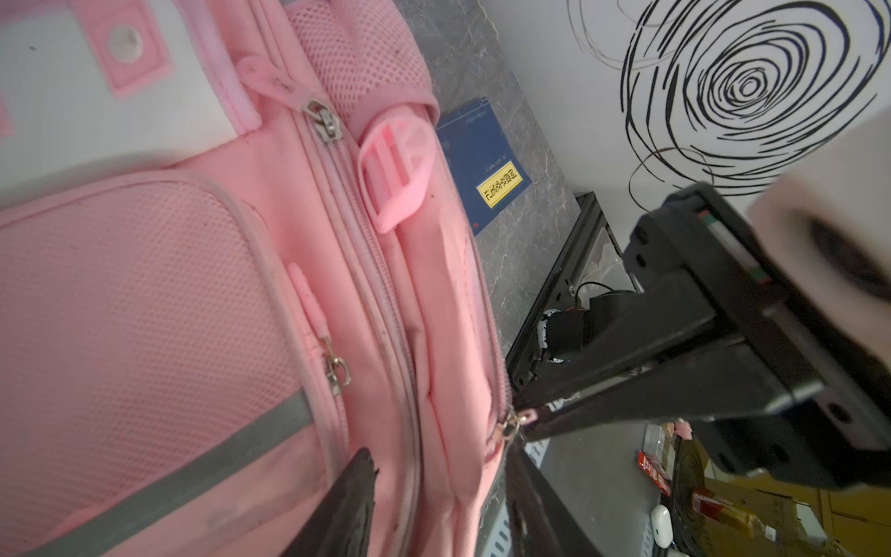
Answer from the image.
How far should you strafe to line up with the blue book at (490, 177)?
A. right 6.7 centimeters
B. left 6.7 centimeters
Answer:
A
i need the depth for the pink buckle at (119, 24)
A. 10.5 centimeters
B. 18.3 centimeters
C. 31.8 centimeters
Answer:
A
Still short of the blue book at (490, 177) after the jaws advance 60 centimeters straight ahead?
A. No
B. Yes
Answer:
A
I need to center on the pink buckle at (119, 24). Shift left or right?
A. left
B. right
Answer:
A
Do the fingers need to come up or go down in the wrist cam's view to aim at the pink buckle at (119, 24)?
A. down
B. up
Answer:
B
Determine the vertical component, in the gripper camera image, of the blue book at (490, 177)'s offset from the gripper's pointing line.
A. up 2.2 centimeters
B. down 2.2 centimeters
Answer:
A
